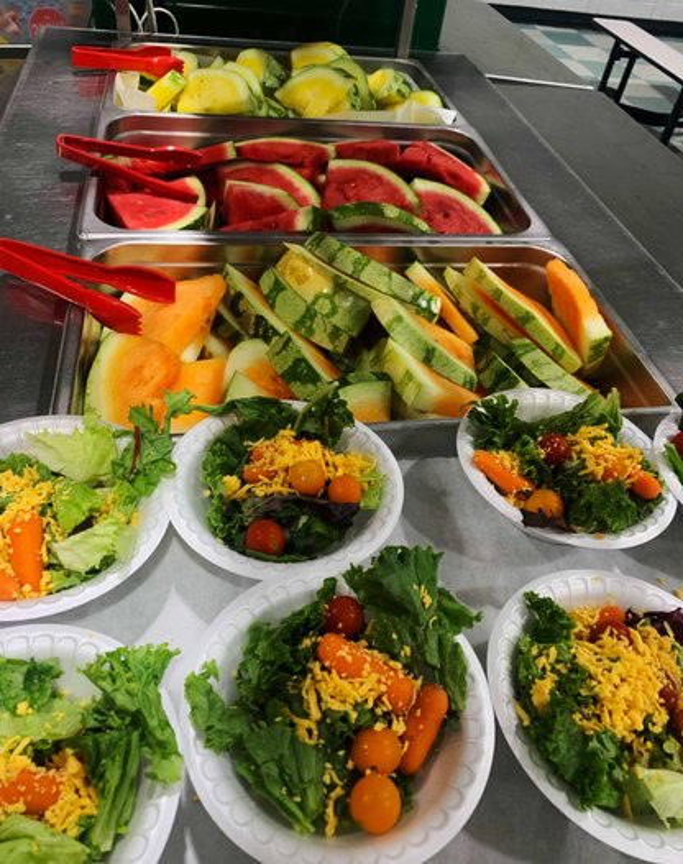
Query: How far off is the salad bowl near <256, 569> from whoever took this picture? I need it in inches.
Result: Around 26.6 inches.
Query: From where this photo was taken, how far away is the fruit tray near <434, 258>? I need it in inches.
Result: I'd say 39.1 inches.
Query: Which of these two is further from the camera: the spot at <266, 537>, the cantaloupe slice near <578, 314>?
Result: The cantaloupe slice near <578, 314> is the more distant one.
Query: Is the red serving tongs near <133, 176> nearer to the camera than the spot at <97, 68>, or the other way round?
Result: The red serving tongs near <133, 176> is in front.
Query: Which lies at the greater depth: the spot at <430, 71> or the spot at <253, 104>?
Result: The spot at <430, 71> is further away.
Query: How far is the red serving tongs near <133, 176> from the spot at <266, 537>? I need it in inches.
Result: Looks like 17.9 inches.
